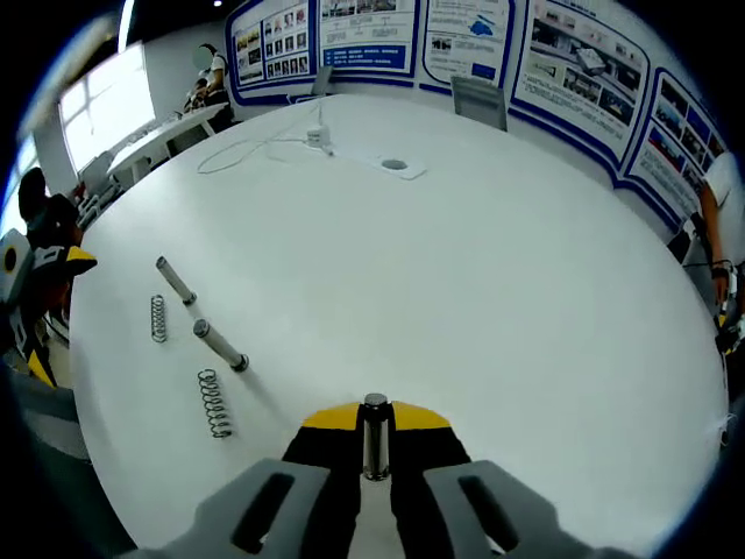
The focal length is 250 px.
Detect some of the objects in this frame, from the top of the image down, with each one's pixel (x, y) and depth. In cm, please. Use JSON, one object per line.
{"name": "gray chair", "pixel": [475, 99], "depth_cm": 93.7}
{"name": "white power adapter", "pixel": [319, 136], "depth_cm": 37.7}
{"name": "metal coil spring", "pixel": [217, 415], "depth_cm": 13.4}

